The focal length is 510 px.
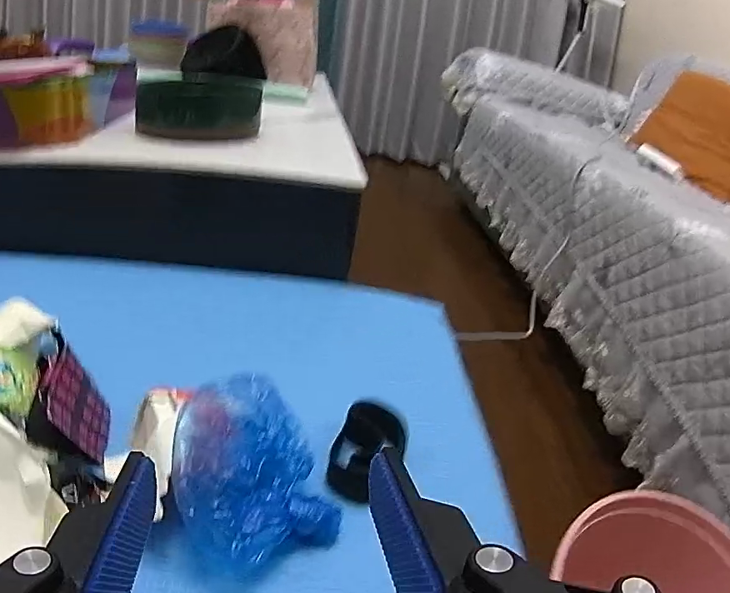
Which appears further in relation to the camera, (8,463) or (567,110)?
(567,110)

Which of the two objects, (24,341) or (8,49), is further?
(8,49)

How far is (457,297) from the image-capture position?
1242 mm

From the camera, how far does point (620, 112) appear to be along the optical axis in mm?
1741

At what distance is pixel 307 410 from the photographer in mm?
332

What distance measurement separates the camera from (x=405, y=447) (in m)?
0.291

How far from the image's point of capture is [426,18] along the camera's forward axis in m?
2.020

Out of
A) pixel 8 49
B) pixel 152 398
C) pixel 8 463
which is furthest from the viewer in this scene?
pixel 8 49

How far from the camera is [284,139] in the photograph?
567 millimetres

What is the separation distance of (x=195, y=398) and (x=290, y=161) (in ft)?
0.999

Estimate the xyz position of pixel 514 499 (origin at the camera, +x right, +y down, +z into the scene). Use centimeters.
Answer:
(23.7, 29.6, 70.9)

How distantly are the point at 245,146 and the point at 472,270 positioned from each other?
997 mm

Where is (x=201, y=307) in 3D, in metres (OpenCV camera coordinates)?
(-0.135, 0.009, 0.409)

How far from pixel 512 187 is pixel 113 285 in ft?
3.749

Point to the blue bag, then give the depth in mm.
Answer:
(244, 468), 226 mm

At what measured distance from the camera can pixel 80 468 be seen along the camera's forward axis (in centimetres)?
21.7

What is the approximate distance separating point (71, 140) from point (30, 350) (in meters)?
0.272

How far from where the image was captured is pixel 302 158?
0.501 meters
